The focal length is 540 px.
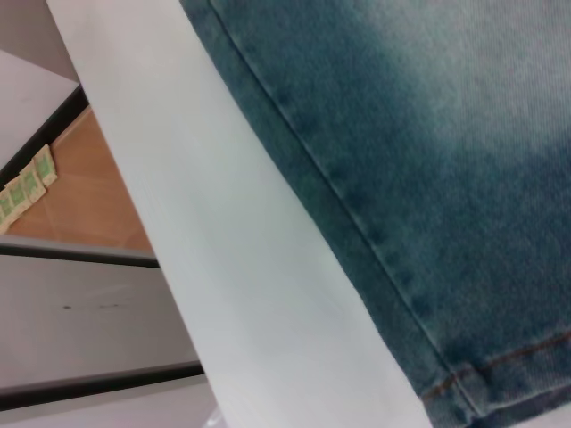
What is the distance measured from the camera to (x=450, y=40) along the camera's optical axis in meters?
0.228

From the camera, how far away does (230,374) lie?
26.0cm

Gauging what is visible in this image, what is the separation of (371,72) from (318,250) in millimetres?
84

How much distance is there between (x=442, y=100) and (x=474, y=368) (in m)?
0.108

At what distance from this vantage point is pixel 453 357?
0.207m

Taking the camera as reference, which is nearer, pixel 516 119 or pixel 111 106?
pixel 516 119

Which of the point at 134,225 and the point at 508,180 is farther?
the point at 134,225

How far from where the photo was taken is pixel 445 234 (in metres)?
0.218

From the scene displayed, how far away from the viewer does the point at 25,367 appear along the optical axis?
0.429 meters

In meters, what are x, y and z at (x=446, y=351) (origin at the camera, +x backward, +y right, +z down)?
(-0.209, 0.060, 0.053)

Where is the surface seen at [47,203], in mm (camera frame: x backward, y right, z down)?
(-1490, -666, -32)

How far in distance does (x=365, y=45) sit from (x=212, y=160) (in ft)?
0.315

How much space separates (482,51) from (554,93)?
0.110 ft

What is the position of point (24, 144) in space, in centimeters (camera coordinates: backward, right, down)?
(-155.7, -76.2, -20.1)

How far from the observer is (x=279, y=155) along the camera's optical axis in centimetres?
26.1

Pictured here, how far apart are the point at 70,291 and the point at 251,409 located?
1.133 feet

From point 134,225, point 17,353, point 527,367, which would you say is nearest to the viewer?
point 527,367

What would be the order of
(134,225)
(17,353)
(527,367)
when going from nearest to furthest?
(527,367)
(17,353)
(134,225)

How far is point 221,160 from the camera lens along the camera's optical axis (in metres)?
0.279

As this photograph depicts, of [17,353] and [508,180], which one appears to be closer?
[508,180]

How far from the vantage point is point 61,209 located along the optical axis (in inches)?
57.52

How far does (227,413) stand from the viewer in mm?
259

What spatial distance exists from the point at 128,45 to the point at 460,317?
0.244 meters
